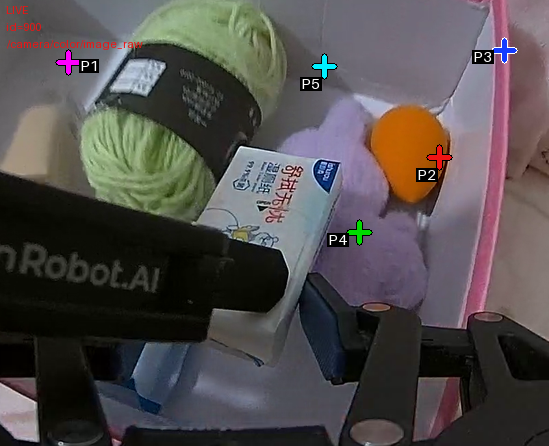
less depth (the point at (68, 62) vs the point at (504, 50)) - The point at (504, 50)
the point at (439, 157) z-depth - 0.232 m
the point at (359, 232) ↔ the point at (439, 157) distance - 0.054 m
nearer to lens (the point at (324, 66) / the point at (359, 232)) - The point at (359, 232)
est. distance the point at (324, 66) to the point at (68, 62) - 0.156 m
